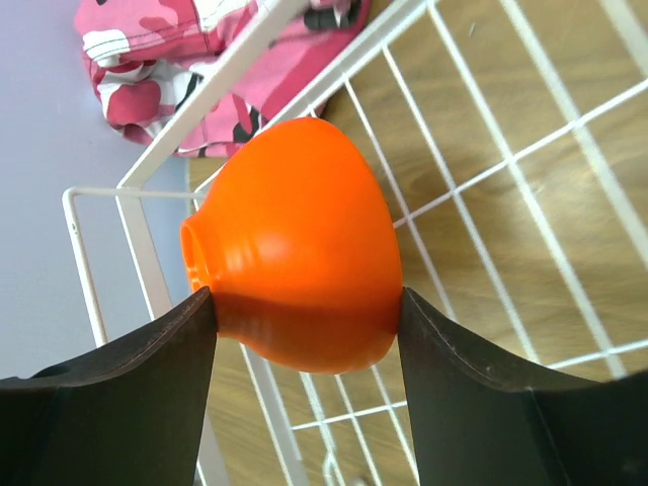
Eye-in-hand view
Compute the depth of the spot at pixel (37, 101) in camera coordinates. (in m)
The camera is 0.308 meters from the spot at pixel (37, 101).
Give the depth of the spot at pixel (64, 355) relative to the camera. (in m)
Its depth is about 0.334 meters.
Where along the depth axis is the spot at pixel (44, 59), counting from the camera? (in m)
0.309 meters or so.
